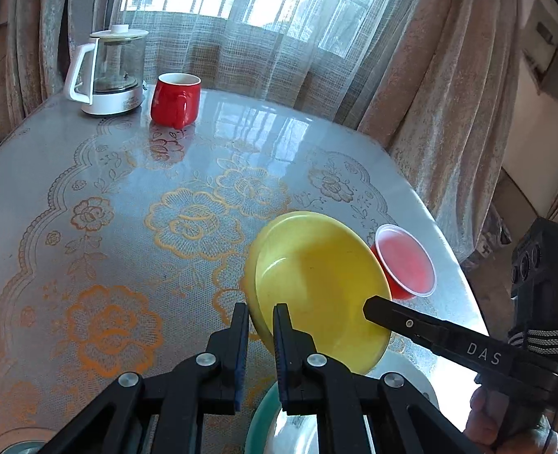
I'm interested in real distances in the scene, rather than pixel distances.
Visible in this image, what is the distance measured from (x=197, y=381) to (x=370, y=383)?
5.6 cm

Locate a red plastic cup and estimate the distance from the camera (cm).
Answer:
[405,263], 34.6 cm

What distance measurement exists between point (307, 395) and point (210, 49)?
0.994m

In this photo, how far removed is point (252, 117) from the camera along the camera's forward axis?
21.08 inches

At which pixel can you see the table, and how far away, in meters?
(56, 224), 0.205 meters

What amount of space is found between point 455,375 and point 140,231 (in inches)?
19.14

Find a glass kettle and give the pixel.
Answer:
(113, 74)

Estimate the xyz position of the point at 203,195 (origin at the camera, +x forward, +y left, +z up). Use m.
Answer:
(0.320, 0.098, 0.042)

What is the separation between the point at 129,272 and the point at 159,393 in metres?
0.190

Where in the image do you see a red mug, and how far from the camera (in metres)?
[175, 99], 0.358 metres

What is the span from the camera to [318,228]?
0.606 ft

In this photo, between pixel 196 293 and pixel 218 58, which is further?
pixel 218 58

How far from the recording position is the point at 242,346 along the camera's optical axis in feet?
0.283

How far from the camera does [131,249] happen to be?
230mm

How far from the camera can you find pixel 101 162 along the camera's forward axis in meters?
0.291

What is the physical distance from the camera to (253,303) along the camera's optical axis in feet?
0.416

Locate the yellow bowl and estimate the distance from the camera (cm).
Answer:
[319,286], 19.0 cm

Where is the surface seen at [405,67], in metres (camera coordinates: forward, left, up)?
(0.688, -0.459, 0.572)

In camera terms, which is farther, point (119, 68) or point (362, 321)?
point (119, 68)

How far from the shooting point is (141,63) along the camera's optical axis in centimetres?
36.4

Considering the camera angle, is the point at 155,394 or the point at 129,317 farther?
the point at 129,317

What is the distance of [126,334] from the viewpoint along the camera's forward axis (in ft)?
0.571
